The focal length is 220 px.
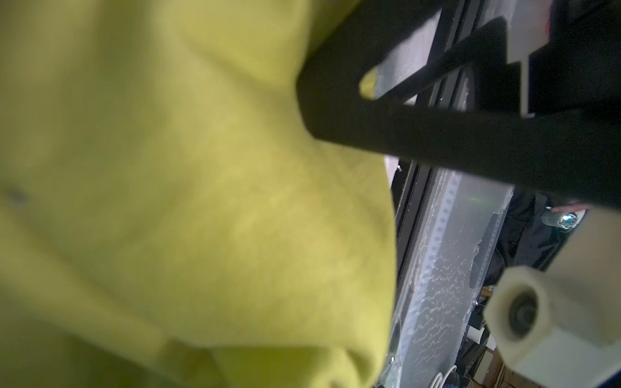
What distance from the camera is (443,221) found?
0.858 feet

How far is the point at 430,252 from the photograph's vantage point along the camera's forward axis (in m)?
0.26

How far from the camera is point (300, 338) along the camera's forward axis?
0.07 metres

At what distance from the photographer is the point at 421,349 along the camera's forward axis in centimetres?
34.6

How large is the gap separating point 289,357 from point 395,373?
11.91 inches

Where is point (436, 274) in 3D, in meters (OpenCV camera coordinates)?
(0.178, 0.100, 0.298)

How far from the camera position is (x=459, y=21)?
0.621ft

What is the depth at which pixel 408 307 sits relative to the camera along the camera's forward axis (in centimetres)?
25.6

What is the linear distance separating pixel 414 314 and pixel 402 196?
17.4 centimetres

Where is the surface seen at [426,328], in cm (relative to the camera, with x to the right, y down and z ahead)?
(18.3, 18.8, 33.2)

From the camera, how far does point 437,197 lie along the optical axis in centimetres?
23.3

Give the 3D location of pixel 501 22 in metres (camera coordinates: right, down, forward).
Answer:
(0.102, -0.086, 0.114)

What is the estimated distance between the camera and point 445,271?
319mm

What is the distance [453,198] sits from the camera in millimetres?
264
